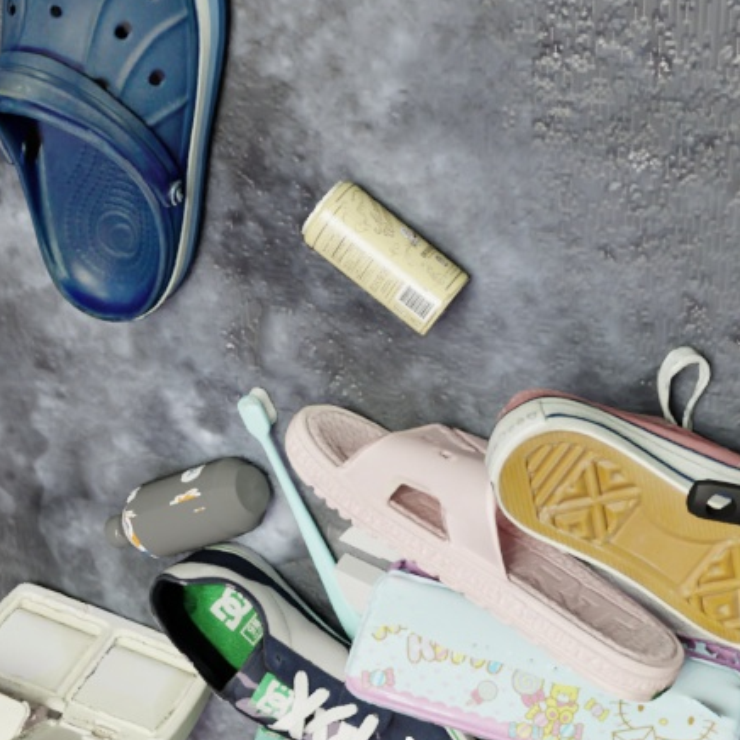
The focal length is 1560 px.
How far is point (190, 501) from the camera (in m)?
0.89
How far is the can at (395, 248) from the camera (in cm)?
78.0
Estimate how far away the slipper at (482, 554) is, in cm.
79.7
